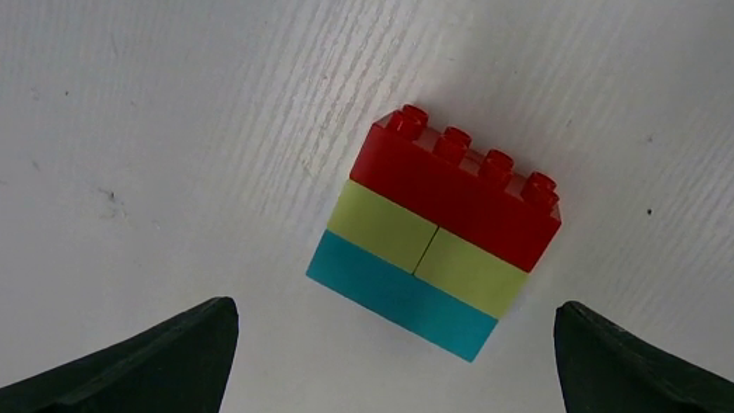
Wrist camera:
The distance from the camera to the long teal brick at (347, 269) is 18 cm.
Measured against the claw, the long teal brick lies left.
